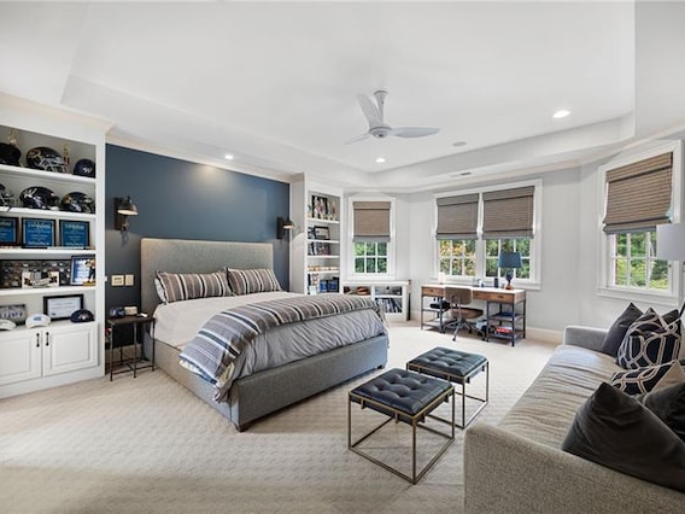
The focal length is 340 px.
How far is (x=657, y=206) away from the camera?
12.3 feet

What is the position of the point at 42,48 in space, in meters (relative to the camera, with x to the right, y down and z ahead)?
(-1.99, -1.38, 2.18)

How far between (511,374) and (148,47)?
444cm

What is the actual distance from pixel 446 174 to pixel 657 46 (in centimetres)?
305

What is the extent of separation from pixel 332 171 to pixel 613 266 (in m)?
4.10

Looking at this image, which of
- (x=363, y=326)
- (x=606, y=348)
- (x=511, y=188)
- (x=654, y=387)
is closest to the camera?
(x=654, y=387)

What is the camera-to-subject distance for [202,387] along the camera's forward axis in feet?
9.13

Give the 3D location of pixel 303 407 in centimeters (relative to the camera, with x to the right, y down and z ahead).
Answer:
(-33, 125, 281)

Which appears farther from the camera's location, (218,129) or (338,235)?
(338,235)

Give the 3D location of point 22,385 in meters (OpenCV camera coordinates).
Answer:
(-2.80, 1.12, 2.87)

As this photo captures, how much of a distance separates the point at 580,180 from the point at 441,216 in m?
2.04

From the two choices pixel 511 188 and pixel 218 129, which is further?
pixel 511 188

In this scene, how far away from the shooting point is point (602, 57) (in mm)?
2649

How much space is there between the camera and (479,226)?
5650 millimetres

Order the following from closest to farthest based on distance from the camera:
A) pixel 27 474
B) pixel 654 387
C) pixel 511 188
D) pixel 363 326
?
1. pixel 654 387
2. pixel 27 474
3. pixel 363 326
4. pixel 511 188

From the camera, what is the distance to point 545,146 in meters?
4.37

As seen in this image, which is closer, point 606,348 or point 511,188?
point 606,348

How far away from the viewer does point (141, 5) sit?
2.05 metres

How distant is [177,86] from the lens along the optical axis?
3.04 m

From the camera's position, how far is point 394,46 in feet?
8.19

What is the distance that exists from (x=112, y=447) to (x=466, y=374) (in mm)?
2461

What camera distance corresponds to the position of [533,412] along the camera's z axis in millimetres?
1774

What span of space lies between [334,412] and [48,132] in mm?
3561
